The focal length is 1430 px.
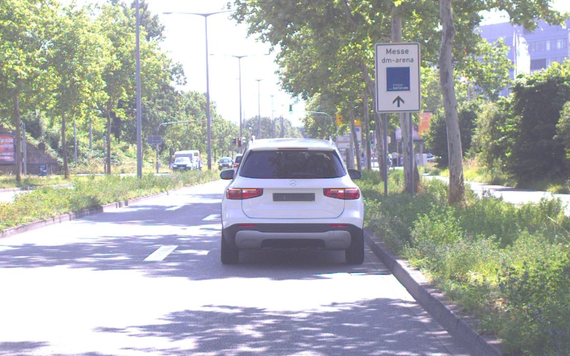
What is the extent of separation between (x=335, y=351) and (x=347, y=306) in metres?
2.88

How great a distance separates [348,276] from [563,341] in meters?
7.52

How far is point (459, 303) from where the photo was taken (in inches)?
488

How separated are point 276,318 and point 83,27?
6156 cm

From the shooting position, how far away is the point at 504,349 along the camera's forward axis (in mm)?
9785

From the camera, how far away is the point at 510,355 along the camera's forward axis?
9338 mm

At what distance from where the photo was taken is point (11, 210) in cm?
2598

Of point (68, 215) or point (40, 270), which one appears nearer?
point (40, 270)

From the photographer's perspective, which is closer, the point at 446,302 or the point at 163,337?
the point at 163,337

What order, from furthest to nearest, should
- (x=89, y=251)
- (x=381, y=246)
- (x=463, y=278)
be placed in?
(x=381, y=246), (x=89, y=251), (x=463, y=278)

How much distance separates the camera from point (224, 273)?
1690 centimetres

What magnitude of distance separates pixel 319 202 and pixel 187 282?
2312mm

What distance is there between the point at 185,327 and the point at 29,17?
159 ft

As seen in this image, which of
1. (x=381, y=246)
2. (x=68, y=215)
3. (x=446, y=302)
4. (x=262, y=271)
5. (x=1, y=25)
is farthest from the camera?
(x=1, y=25)

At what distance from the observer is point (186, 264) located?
18.1 m

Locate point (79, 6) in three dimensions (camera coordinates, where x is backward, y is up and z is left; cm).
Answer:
(-7283, 871, 1049)

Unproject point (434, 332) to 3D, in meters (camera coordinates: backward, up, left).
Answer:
(-11.62, -1.24, -1.21)

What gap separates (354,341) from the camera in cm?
1108

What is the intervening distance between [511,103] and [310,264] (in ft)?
147

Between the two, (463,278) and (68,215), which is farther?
(68,215)

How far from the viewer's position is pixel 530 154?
59276mm

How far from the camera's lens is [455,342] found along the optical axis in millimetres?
11127

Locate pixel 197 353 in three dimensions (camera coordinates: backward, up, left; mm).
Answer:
(-10465, -1279, 641)
